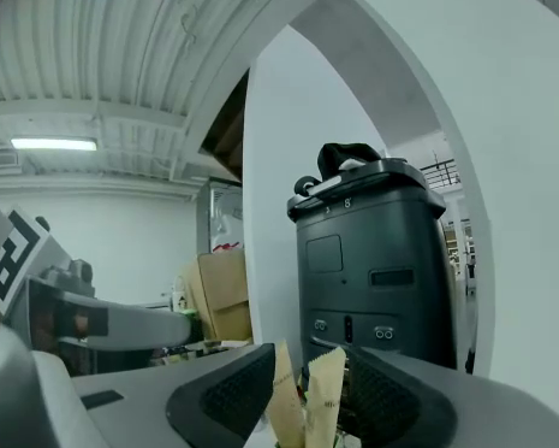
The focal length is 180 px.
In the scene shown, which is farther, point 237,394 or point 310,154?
point 310,154

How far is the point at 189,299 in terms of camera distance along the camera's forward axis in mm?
947

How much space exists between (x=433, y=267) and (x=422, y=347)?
8.44 inches

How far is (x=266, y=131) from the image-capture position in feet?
3.414

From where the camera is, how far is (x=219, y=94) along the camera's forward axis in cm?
151.4

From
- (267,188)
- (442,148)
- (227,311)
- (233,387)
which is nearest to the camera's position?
(233,387)

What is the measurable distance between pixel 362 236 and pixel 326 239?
0.131 m

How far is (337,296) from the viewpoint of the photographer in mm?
522

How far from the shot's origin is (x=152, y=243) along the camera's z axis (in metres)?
2.787

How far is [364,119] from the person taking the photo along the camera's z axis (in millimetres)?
2339

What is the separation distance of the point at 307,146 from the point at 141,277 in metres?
3.036

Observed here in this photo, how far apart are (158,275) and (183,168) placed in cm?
171.3

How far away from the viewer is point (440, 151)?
4.045m

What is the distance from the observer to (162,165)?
2.684 metres

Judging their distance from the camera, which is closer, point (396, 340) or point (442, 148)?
point (396, 340)

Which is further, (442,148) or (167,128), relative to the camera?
(442,148)

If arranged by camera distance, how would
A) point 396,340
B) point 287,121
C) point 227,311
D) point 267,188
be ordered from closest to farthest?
point 396,340
point 227,311
point 267,188
point 287,121

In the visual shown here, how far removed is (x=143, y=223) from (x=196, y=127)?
1914 millimetres

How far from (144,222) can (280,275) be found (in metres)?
2.998

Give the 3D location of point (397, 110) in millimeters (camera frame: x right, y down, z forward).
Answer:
(2943, -3146, 3920)

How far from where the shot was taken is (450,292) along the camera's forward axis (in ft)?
1.156

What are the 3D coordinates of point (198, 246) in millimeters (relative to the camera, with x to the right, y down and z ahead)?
(-825, 209, 1815)

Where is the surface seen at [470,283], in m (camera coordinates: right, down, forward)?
(3.547, 0.987, 2.163)
